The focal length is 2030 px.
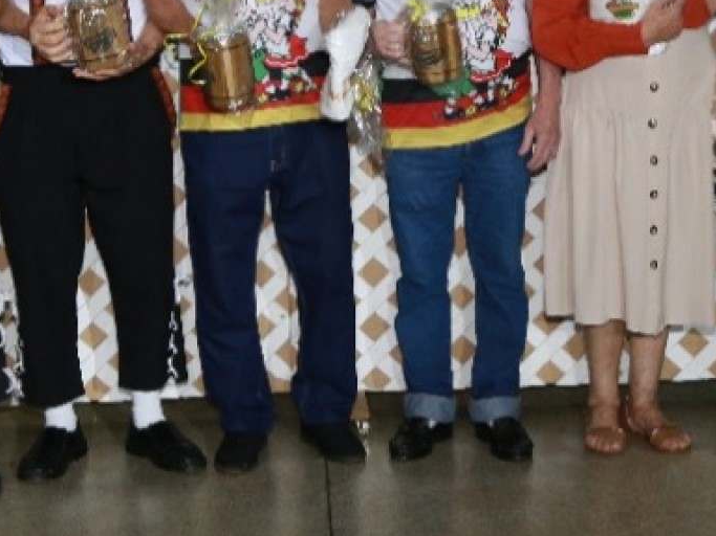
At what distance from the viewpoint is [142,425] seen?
576 centimetres

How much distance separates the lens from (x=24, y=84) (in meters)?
5.39

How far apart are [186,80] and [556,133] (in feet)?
3.42

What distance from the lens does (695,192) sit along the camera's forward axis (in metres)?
5.55

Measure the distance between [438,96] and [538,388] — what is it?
133 centimetres

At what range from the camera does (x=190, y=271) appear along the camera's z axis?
6.10m

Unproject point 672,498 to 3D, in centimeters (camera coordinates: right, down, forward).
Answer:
(82, 60, 531)

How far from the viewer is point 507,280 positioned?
18.5ft

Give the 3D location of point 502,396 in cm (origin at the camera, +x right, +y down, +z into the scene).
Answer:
(41, 36, 574)

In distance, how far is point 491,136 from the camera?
553 centimetres

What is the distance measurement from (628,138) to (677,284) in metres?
0.42

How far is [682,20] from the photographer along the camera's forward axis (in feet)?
17.9

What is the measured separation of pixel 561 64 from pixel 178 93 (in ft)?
3.54

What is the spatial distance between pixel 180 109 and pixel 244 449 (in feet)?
3.14

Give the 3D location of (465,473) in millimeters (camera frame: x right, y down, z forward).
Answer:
(293, 558, 5563)

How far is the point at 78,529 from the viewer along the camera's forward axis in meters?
5.19

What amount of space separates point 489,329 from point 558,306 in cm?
20

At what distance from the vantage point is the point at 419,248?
564cm
